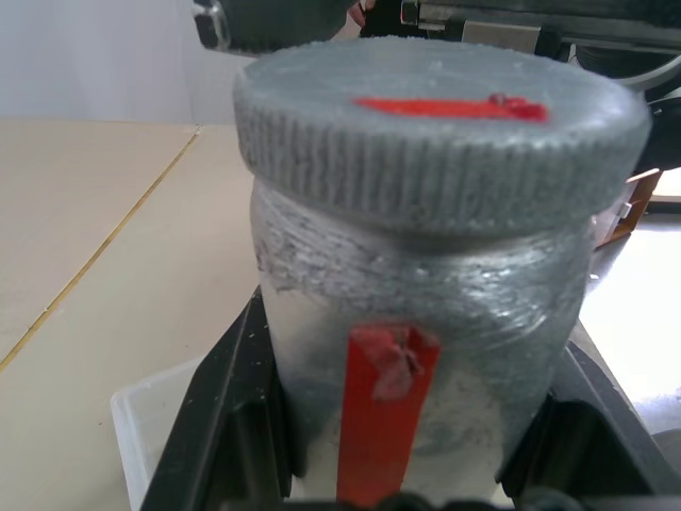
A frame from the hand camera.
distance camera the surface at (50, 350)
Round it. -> 27 cm.
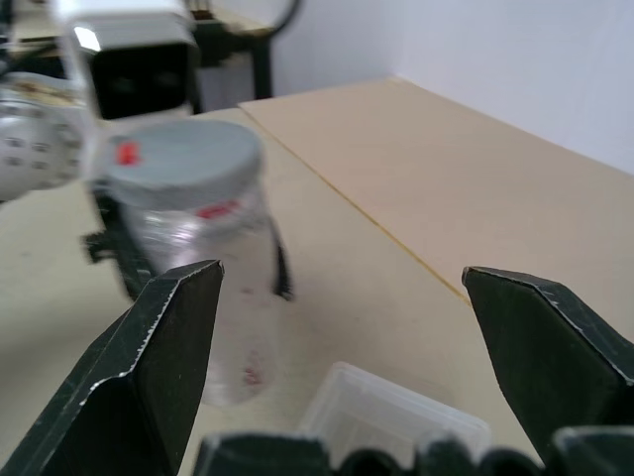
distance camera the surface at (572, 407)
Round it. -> 7 cm.
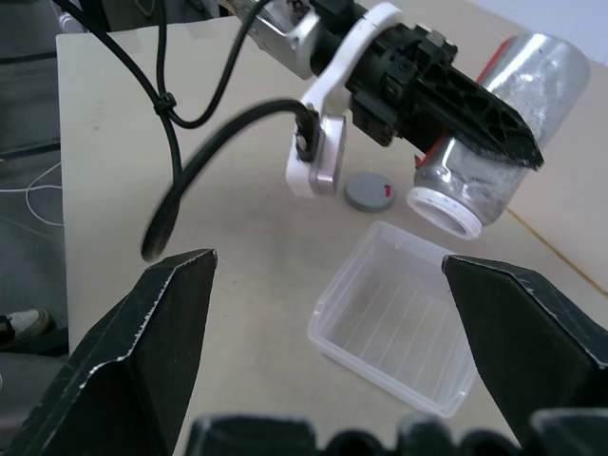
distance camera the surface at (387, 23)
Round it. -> 20 cm.
